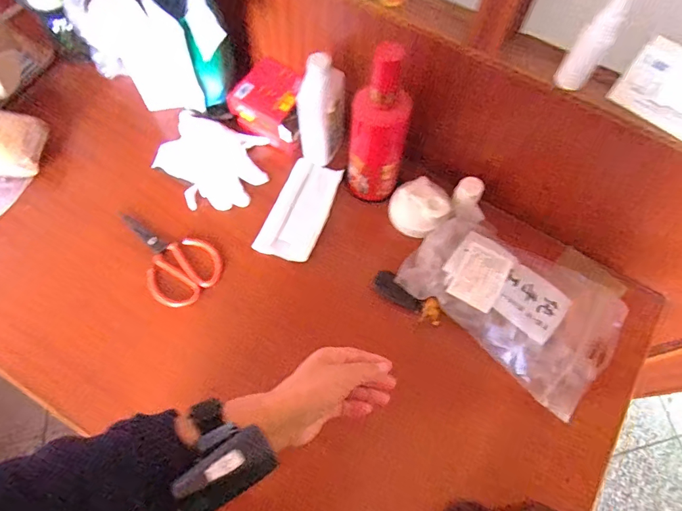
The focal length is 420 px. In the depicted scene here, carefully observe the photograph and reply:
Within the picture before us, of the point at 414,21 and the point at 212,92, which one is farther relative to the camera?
the point at 212,92

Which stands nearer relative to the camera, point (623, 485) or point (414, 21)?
point (414, 21)

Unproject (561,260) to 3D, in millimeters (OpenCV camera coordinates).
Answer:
(341, 8, 644)

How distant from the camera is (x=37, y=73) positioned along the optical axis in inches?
29.93

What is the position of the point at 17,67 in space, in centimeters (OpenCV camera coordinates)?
(-56.0, -32.4, 72.0)

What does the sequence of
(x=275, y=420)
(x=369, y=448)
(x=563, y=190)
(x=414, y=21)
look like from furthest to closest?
(x=369, y=448) > (x=563, y=190) > (x=414, y=21) > (x=275, y=420)

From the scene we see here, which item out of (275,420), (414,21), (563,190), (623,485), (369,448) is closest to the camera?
(275,420)

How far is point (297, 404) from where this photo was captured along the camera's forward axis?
0.35m

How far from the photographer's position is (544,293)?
1.802 feet

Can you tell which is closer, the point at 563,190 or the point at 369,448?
the point at 563,190

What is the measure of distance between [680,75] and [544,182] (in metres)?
0.22

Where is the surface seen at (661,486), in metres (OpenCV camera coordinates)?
(0.873, 0.630, 1.134)

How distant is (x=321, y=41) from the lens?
618 millimetres

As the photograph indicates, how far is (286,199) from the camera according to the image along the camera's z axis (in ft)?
2.15

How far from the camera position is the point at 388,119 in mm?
530

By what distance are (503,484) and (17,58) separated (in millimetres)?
1019

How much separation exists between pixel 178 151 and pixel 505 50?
487 mm

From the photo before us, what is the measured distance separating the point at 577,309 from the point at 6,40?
1023 mm

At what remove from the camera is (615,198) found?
55.7 cm

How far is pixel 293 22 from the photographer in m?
0.62

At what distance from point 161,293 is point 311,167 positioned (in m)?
0.30

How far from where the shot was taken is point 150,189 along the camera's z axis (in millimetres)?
655

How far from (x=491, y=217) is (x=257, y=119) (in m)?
0.41
